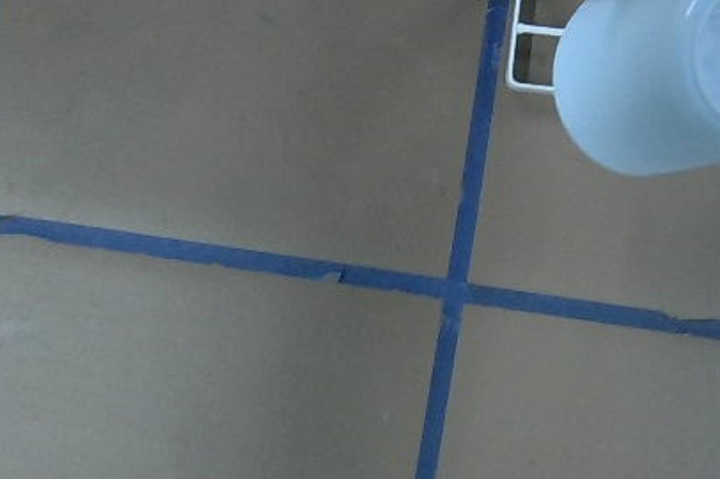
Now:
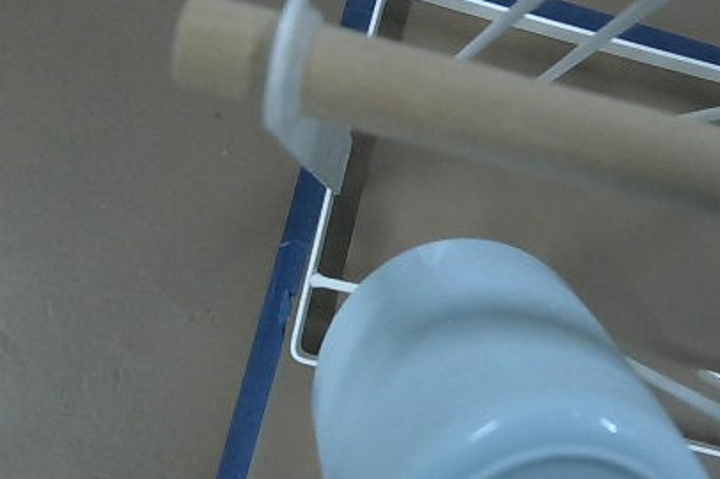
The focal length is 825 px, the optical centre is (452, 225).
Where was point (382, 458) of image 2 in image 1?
[661, 11]
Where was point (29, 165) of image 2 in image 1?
out of view
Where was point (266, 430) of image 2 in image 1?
[493, 142]
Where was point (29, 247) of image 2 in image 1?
[314, 31]
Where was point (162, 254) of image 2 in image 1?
[406, 26]
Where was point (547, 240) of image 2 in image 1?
out of view
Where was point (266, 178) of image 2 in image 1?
out of view
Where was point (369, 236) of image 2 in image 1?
out of view
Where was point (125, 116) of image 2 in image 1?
out of view
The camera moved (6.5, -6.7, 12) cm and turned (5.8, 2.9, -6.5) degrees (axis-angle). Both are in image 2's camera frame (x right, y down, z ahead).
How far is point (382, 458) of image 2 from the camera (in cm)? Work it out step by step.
Same point in image 1: (661, 11)
Lens distortion: small
With the camera's turn undone = (661, 11) rotated by (-5.8, -2.9, 6.5) degrees = (631, 122)
Shift in y = 122 - 458 = -336 px
Pixels from centre = 122 - 225 = -103 px
Depth = (focal length * move down - pixels from centre * move ahead) / shift = (825 * (-6.7) - (-103) * 12) / (-336) = (-5527.5 - (-1236)) / (-336) = -4291.5 / (-336) = 12.8 cm
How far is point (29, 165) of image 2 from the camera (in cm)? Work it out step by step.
Same point in image 1: out of view, so can't triangulate
Depth: about 27.6 cm
